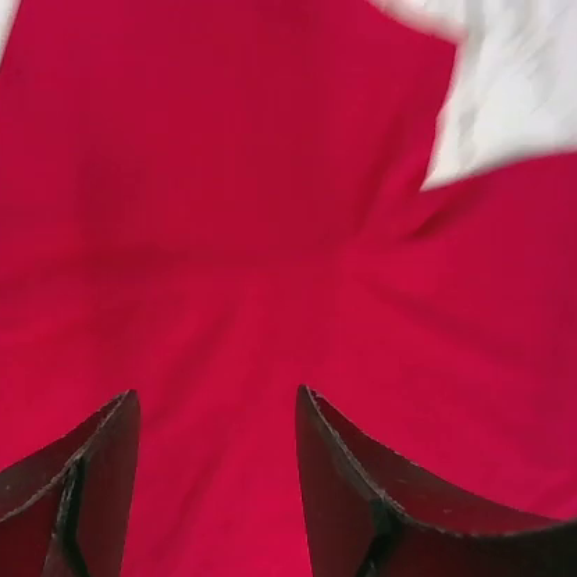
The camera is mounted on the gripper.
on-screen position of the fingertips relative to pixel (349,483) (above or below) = above
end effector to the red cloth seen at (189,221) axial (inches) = 3.8
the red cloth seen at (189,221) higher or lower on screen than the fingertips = higher
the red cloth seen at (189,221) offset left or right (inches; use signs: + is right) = -0.4
